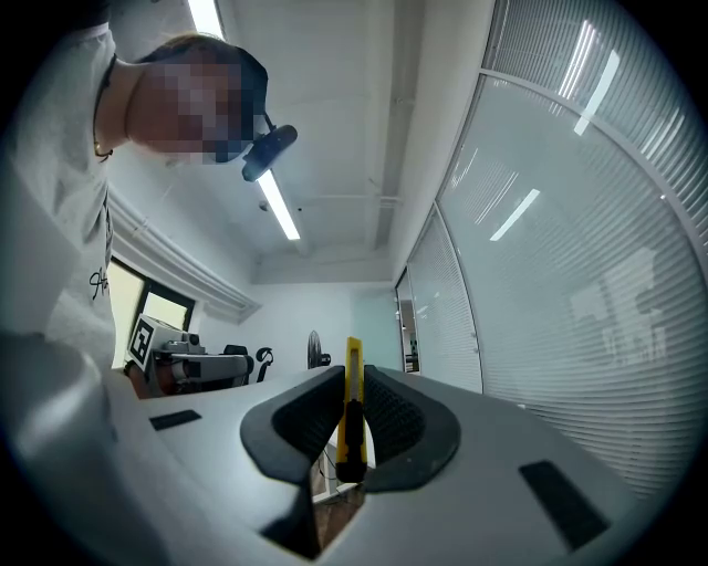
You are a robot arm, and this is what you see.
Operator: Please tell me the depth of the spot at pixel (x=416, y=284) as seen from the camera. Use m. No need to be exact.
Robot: The camera is 2.02m from the spot at pixel (x=416, y=284).
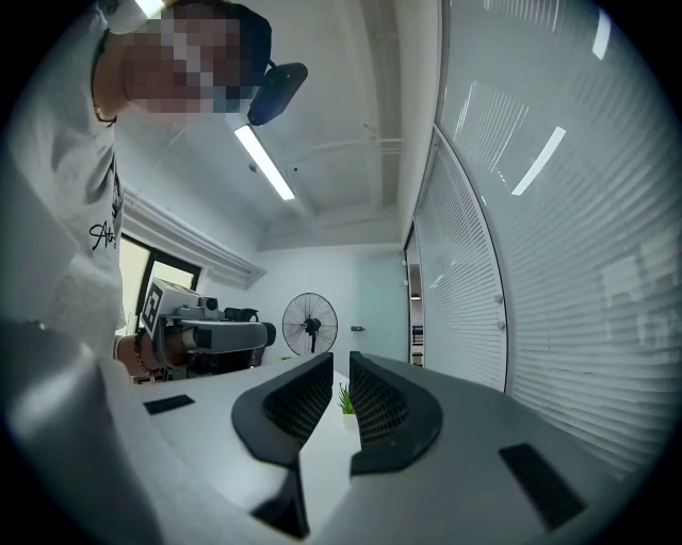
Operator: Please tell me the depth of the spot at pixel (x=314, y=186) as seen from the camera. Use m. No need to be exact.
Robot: The camera is 2.62m from the spot at pixel (x=314, y=186).
